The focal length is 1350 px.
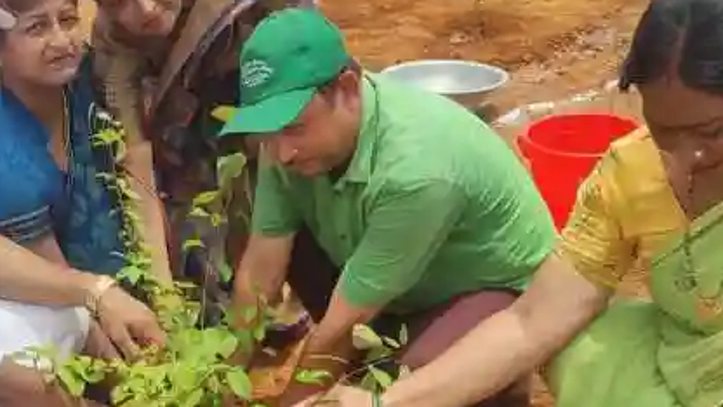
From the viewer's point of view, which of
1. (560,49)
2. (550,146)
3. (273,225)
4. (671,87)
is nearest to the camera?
(671,87)

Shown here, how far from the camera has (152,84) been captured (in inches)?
115

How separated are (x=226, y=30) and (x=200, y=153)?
35cm

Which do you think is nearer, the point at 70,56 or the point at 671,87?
the point at 671,87

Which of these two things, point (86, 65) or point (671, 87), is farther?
point (86, 65)

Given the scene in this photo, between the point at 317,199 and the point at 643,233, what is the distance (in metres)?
0.70

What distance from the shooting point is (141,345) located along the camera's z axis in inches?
99.4

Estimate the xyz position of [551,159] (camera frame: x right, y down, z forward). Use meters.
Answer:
(0.49, -0.11, 3.46)

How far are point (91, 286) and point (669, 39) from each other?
49.6 inches

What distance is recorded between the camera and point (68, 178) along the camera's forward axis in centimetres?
281

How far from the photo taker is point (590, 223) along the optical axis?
226cm

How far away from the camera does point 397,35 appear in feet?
19.7

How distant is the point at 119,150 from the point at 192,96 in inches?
9.1

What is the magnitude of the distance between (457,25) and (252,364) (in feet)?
11.2

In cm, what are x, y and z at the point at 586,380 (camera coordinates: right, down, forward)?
(38, 30, 228)

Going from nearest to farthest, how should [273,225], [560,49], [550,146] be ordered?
1. [273,225]
2. [550,146]
3. [560,49]

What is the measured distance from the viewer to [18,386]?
2186mm

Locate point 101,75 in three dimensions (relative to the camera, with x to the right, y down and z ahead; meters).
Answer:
(-0.56, -0.27, 2.86)

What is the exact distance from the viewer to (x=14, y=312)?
2517 mm

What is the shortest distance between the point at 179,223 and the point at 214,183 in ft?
0.47

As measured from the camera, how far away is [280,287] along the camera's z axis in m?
2.86

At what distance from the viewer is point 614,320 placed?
2.35 m

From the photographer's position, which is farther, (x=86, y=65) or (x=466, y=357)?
(x=86, y=65)
